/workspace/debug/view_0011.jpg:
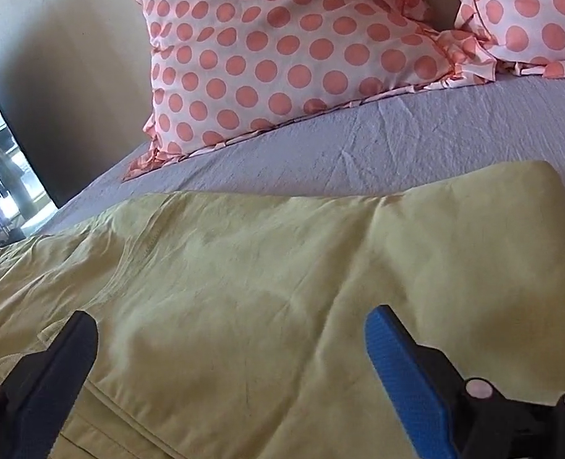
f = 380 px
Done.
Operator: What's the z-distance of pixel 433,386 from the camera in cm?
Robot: 7.8
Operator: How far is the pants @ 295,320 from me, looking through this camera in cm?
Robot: 17.4
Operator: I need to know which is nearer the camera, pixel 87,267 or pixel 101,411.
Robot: pixel 101,411
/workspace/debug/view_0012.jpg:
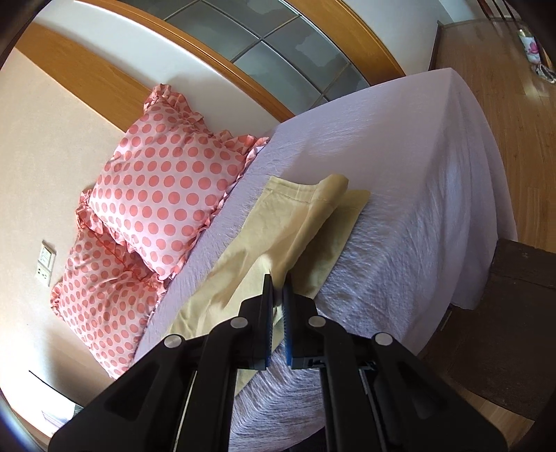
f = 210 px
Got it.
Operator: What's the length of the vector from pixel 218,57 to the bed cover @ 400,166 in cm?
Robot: 73.0
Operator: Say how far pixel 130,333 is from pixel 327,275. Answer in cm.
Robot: 60.9
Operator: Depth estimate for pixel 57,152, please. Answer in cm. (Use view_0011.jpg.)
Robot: 95.2
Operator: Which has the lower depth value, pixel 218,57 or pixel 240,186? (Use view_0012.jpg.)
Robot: pixel 240,186
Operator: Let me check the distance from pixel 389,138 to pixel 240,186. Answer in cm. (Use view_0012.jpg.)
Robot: 34.3
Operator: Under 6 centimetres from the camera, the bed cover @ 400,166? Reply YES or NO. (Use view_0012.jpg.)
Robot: NO
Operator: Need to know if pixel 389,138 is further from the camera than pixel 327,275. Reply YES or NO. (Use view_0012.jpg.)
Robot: YES
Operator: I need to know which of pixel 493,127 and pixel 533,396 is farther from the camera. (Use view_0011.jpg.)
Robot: pixel 493,127
